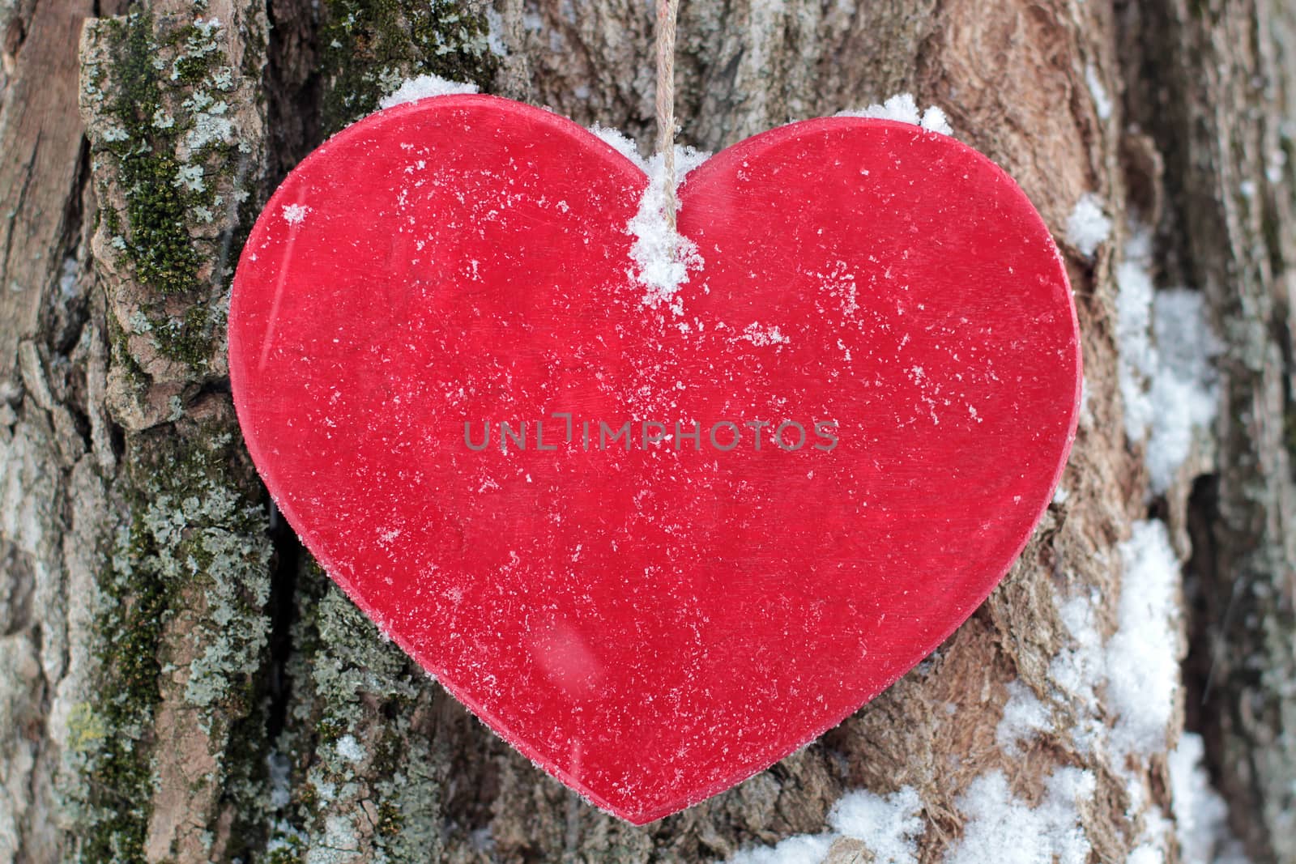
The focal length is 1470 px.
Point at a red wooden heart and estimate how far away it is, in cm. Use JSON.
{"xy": [684, 524], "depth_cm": 26.9}
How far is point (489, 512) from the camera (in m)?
0.268
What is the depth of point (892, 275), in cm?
26.7
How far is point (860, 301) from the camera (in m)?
0.267
